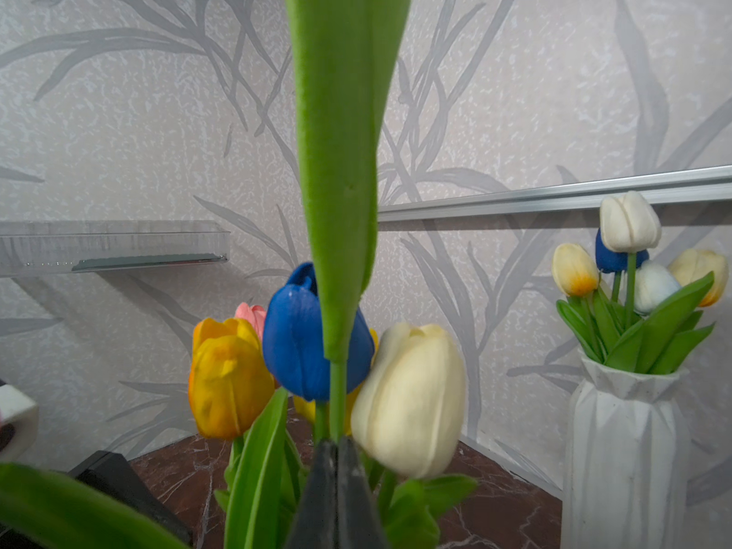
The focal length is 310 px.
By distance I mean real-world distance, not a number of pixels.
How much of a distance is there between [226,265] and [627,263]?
0.666 metres

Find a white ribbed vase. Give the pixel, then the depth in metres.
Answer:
(621,451), 0.282 metres

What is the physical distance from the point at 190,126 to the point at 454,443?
0.725 m

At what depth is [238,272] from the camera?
696 millimetres

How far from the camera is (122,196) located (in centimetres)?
54.0

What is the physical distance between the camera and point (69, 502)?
8.5cm

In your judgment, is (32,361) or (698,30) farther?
(32,361)

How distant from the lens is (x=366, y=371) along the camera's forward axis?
0.105 meters

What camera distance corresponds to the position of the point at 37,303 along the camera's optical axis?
473 mm

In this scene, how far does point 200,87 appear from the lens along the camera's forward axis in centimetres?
61.2

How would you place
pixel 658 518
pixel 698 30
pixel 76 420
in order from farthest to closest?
pixel 76 420 > pixel 698 30 > pixel 658 518

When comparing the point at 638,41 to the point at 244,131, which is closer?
the point at 638,41

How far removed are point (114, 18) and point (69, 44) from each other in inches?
3.60

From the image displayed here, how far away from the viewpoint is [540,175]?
1.541 ft

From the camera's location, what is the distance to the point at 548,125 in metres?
0.456

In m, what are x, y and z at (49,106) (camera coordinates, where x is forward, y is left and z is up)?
(0.463, 0.533, 0.266)

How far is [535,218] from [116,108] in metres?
0.736

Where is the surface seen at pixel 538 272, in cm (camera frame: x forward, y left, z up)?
(48.9, -25.0, 0.2)
